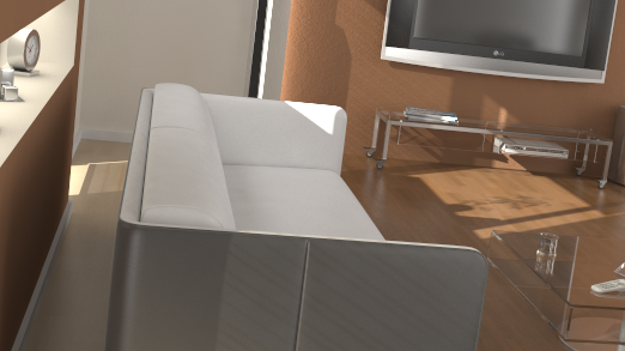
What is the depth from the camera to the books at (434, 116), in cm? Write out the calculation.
Edges: (404, 113), (457, 119)
True size across the line of sight ~ 35.6 cm
Apparent size = sqrt((457 - 404)**2 + (119 - 113)**2) = 53 px
Focal length ~ 1060 px
Depth = focal length * true size / apparent size = 1060 * 35.6 / 53 = 712.0 cm
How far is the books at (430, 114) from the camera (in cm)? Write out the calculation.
Edges: (404, 112), (457, 118)
True size across the line of sight ~ 35.0 cm
Apparent size = sqrt((457 - 404)**2 + (118 - 112)**2) = 53 px
Depth = focal length * true size / apparent size = 1060 * 35.0 / 53 = 700.0 cm
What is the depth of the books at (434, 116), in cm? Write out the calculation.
Edges: (404, 113), (457, 119)
True size across the line of sight ~ 35.6 cm
Apparent size = sqrt((457 - 404)**2 + (119 - 113)**2) = 53 px
Depth = focal length * true size / apparent size = 1060 * 35.6 / 53 = 712.0 cm
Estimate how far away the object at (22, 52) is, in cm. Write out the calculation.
Edges: (25, 28), (24, 71)
True size across the line of sight ~ 16.6 cm
Apparent size = sqrt((25 - 24)**2 + (71 - 28)**2) = 43 px
Depth = focal length * true size / apparent size = 1060 * 16.6 / 43 = 409.2 cm
